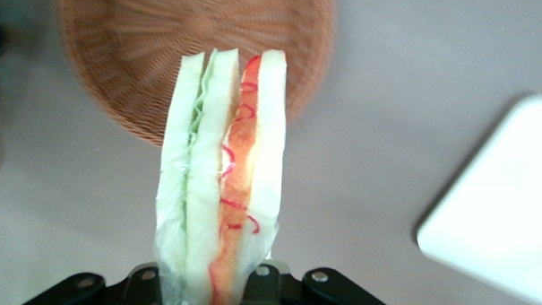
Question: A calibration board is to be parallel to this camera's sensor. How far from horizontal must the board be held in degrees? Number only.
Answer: 25

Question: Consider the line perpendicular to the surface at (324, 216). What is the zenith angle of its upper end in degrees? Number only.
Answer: 0

